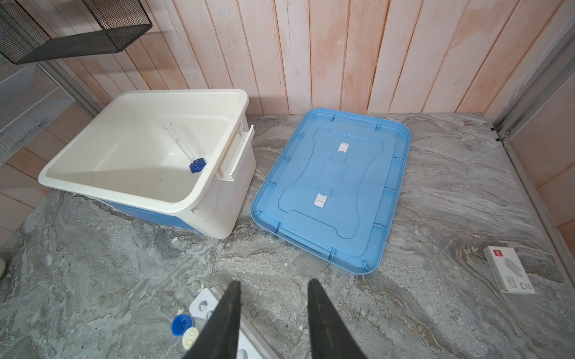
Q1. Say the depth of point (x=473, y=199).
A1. Maybe 35 cm.

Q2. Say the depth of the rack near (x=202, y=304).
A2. Maybe 30 cm.

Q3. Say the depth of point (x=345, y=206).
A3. Maybe 38 cm.

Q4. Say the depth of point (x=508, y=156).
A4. Maybe 41 cm.

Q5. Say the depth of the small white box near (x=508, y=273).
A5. Maybe 27 cm.

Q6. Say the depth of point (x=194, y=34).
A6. Maybe 47 cm.

